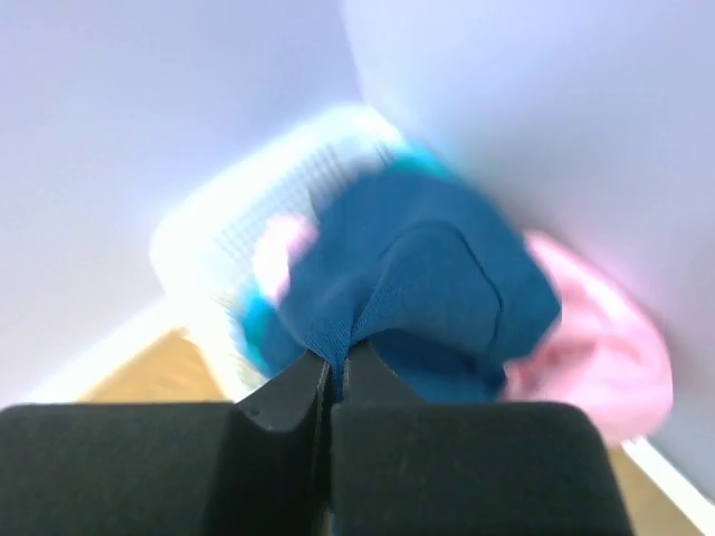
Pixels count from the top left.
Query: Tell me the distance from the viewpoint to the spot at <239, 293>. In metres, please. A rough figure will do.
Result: 0.40
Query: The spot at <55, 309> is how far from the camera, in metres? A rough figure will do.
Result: 0.43
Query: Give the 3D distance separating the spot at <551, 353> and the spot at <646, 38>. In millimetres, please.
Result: 207
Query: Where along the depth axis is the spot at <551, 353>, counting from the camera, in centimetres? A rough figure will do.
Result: 32
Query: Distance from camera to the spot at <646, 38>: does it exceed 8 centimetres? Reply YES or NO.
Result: YES
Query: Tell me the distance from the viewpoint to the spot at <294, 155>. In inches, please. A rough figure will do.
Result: 18
